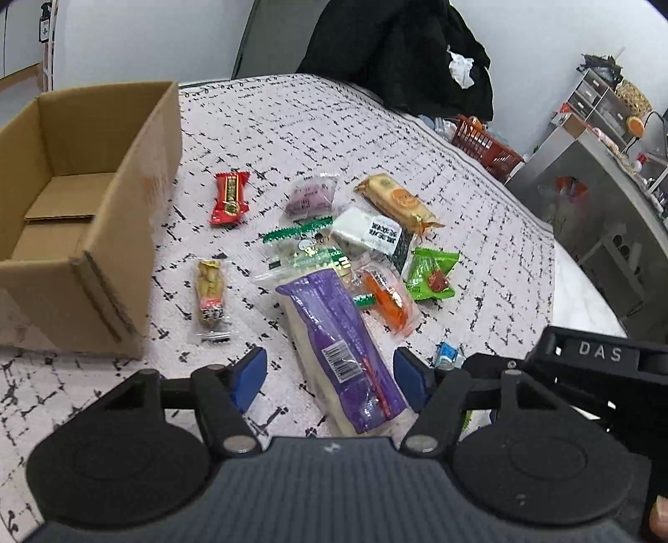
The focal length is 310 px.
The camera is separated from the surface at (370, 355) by 17.4 centimeters.
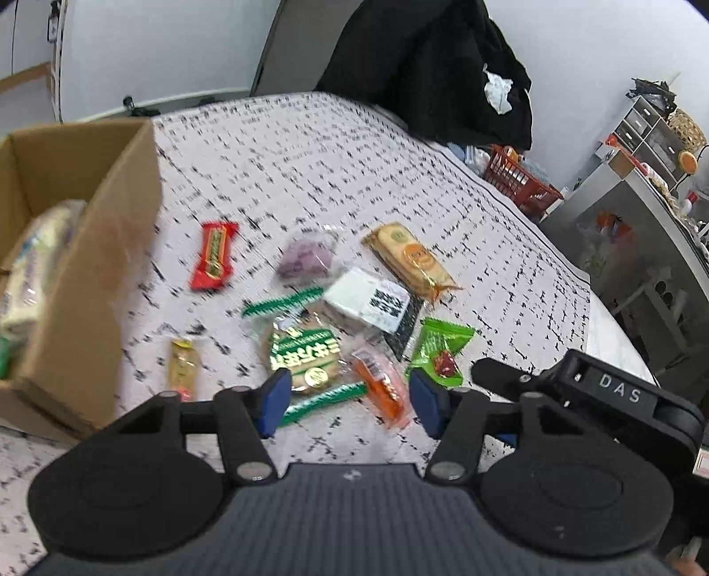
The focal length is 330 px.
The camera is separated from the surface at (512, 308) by 34.1 centimeters.
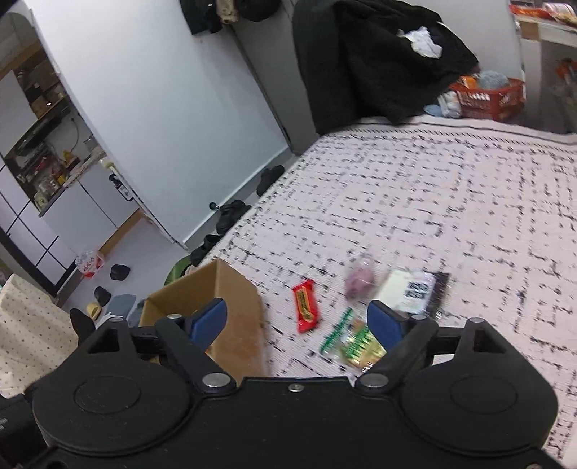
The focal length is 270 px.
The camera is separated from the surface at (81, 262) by 178.4 centimeters.
